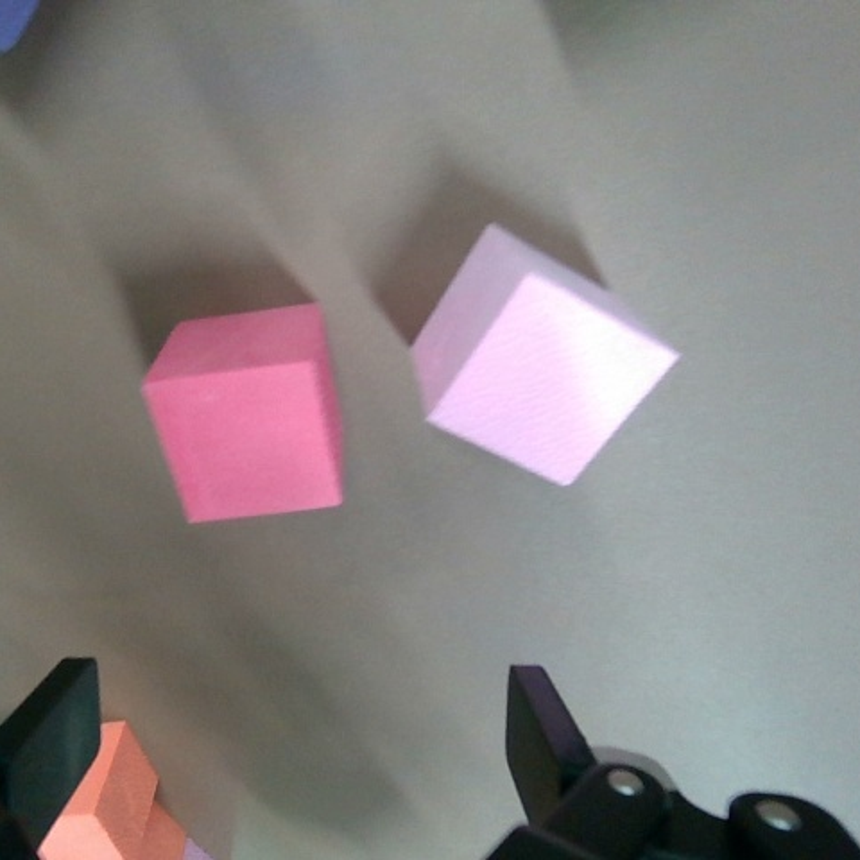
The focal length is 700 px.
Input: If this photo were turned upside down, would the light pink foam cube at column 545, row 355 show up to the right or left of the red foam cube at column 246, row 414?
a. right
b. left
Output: b.
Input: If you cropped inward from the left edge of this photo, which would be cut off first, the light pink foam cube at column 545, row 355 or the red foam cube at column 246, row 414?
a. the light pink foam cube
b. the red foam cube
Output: b.
